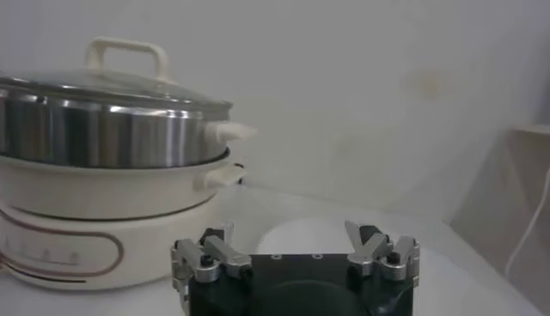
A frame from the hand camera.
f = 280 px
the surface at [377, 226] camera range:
24 in
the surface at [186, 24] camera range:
28 in
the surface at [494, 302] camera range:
16 in
